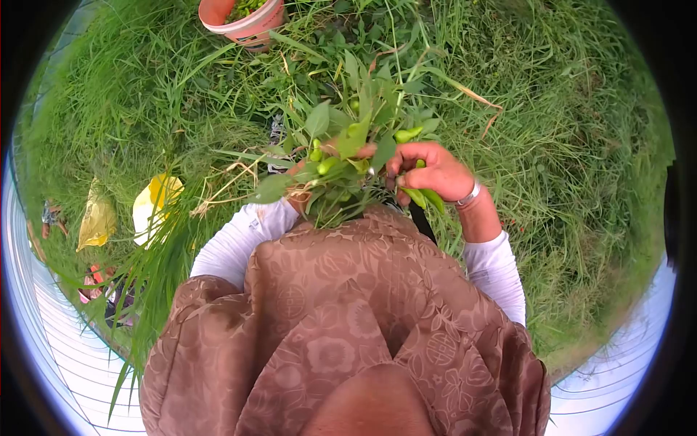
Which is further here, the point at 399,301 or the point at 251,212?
the point at 251,212

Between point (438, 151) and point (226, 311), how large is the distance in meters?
0.27

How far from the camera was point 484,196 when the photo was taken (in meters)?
0.23

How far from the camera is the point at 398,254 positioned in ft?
0.57

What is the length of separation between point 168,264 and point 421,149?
69.8 cm

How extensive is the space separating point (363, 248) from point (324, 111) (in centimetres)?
16.9

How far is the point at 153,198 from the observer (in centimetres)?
79.8

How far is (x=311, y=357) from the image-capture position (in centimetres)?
11.1

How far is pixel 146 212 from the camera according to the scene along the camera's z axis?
2.685ft

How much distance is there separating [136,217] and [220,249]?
1.16m

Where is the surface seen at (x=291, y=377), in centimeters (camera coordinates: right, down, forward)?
(-2.9, 9.1, 10.0)

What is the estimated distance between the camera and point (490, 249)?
0.24 meters

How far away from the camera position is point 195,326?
0.11m

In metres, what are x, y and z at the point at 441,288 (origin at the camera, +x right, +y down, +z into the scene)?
(0.082, 0.060, 0.165)

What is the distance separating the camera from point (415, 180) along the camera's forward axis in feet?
0.80

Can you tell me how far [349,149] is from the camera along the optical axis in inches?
9.57

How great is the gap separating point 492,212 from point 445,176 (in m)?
0.08

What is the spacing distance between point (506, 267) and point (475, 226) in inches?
3.11

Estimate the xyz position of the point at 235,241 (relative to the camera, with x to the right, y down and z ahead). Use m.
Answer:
(-0.145, 0.035, 0.279)
